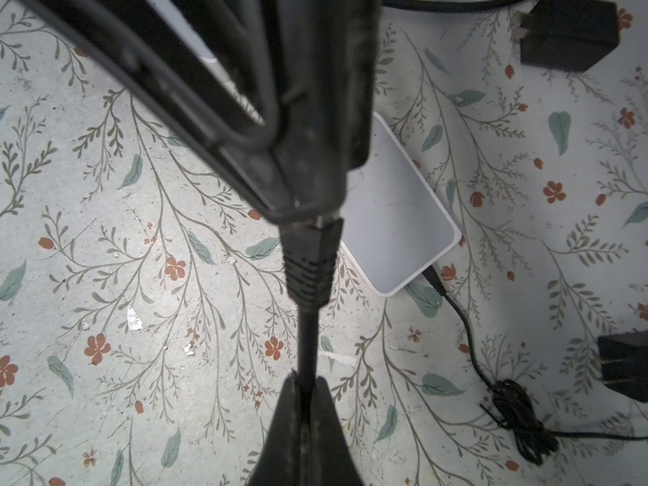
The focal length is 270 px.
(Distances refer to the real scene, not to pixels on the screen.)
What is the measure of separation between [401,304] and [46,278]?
25.4 cm

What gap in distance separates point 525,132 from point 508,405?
0.187 m

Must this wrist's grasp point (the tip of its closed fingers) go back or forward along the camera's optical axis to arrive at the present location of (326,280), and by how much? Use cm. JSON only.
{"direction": "back", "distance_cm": 2.3}

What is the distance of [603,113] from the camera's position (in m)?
0.224

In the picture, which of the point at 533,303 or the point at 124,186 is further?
the point at 533,303

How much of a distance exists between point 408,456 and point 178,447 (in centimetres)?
16.2

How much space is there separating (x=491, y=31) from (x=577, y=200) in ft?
0.454

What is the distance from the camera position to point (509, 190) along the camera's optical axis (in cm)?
21.5

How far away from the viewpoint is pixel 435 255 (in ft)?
0.608

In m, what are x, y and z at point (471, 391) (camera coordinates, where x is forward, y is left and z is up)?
(0.209, -0.106, -0.101)

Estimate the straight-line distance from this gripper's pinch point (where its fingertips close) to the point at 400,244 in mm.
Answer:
115

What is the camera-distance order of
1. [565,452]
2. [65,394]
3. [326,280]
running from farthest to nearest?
[565,452], [65,394], [326,280]

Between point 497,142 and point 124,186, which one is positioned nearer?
point 124,186

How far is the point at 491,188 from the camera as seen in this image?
214 millimetres

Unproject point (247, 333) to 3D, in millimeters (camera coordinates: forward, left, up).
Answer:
(193, 55, -60)

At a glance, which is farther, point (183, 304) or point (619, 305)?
point (619, 305)

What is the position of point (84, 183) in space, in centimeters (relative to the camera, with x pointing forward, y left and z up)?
(18.4, 17.2, 4.0)

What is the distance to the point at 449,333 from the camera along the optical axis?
208mm

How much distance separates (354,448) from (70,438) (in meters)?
0.196

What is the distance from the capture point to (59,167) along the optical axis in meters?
0.183

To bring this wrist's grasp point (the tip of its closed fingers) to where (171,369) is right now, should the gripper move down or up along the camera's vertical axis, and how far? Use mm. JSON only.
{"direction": "down", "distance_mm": 35}

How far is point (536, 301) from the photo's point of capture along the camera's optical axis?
0.215m

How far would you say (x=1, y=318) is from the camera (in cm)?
17.6

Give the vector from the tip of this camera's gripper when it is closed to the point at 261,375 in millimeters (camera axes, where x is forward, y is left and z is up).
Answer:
(98, 38, -40)

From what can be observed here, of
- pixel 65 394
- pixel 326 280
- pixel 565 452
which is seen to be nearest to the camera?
pixel 326 280

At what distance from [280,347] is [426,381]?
10.9cm

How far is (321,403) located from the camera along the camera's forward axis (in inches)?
3.14
